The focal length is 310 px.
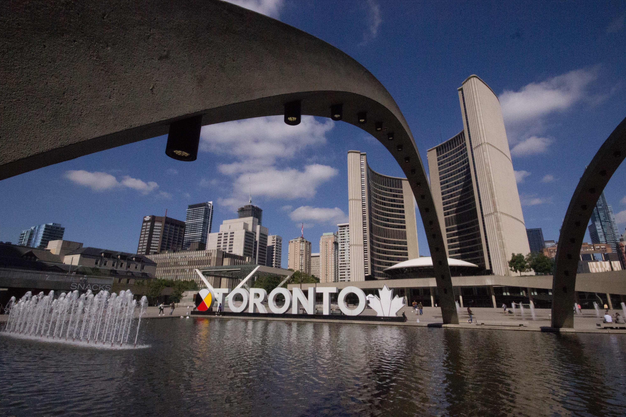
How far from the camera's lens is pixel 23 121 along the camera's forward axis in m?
2.18

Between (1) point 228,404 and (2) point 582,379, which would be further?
(2) point 582,379

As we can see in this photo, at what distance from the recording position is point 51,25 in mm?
2294

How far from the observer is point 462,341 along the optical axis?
17027 millimetres

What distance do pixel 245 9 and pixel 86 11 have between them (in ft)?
5.00

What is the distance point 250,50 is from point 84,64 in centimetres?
160

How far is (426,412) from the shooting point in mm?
6915

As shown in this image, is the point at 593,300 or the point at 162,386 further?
the point at 593,300

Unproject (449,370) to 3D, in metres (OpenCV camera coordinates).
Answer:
(4.59, 5.47, 10.47)

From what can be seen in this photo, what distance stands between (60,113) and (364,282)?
254 feet

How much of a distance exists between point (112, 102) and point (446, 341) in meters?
18.9

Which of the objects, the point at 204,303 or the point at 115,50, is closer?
the point at 115,50

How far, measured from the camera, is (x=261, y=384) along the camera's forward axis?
900cm

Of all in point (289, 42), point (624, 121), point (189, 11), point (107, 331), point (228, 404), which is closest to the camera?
point (189, 11)

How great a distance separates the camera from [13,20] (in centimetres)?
213

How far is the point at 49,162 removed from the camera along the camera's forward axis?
2586 millimetres

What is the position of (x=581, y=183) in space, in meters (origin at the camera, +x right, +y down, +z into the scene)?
(13.34, -1.27, 15.41)

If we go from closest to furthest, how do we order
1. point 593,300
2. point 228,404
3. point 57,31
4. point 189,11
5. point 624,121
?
1. point 57,31
2. point 189,11
3. point 228,404
4. point 624,121
5. point 593,300

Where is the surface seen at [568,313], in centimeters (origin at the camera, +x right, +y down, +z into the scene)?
(1624, 668, 1970)

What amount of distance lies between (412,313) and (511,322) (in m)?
15.8

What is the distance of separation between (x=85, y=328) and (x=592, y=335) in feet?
116

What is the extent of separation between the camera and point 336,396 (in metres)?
7.95

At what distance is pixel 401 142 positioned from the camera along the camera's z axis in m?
10.0
